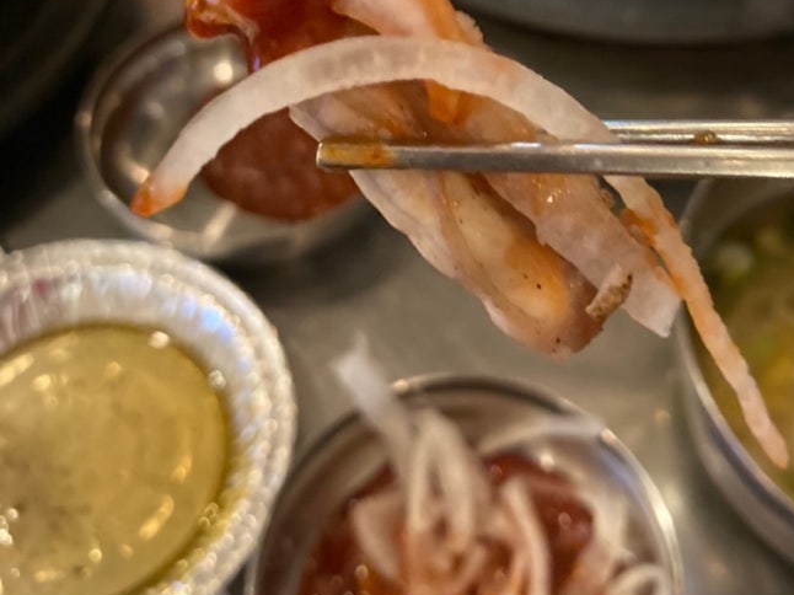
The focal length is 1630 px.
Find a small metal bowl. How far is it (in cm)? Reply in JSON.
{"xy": [153, 124], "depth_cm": 43.2}
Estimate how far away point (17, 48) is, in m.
0.399
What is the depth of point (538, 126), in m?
0.234
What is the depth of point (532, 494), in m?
0.358
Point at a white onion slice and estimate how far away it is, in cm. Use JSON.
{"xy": [475, 81], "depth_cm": 22.7}
